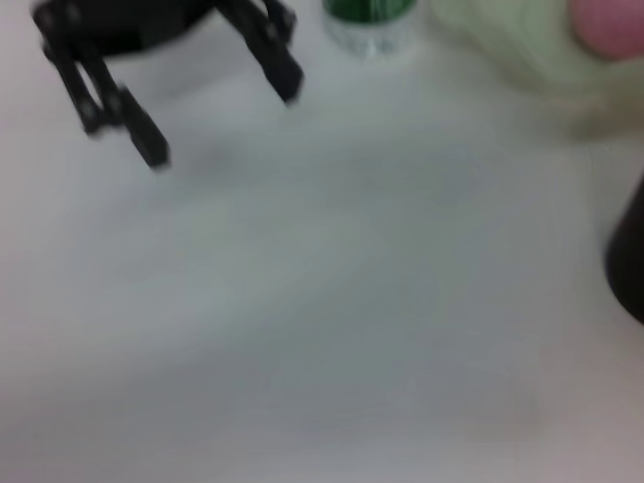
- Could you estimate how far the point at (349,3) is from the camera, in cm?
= 40.0
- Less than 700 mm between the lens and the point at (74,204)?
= Yes.
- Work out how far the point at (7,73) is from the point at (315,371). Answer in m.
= 0.314
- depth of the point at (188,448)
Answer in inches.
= 12.6
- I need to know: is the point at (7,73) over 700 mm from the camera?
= No.
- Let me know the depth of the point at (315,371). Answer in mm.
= 333
